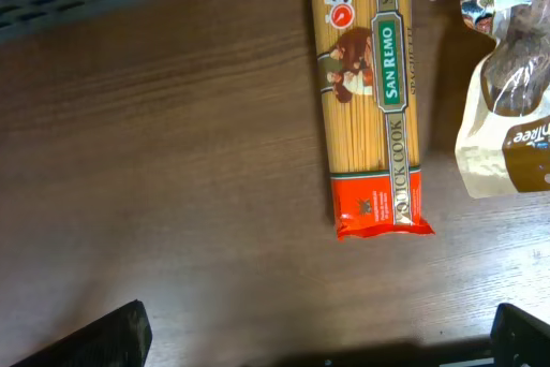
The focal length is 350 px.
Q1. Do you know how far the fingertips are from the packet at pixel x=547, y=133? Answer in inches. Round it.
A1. 12 in

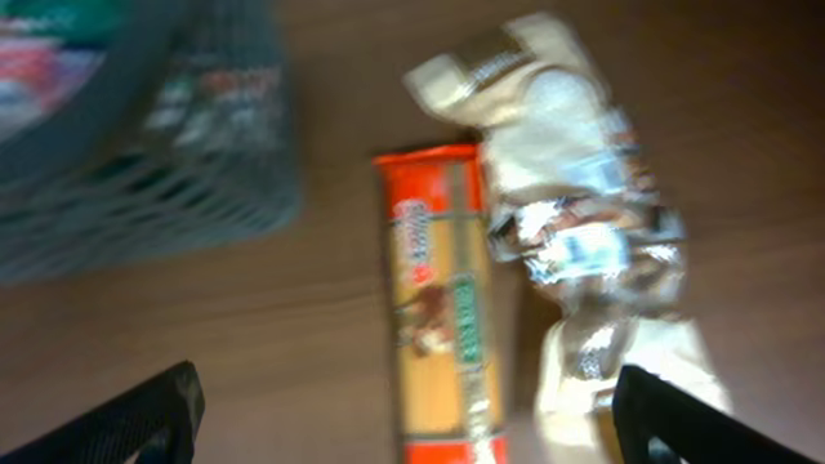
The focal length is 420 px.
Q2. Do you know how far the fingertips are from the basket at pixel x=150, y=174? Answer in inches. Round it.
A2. 7 in

